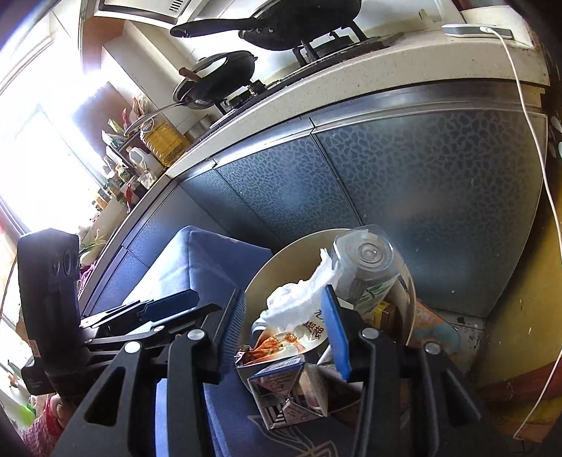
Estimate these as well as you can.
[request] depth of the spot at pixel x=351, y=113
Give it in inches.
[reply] Roughly 10.3in.
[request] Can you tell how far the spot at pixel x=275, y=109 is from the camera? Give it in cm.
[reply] Maybe 30.1cm.
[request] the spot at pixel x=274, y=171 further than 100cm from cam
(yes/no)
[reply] no
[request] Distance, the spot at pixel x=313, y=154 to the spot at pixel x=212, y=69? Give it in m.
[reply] Somewhere around 0.490m.
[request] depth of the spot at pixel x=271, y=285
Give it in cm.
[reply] I'd say 29.2cm.
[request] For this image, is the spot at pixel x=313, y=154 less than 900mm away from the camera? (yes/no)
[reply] yes
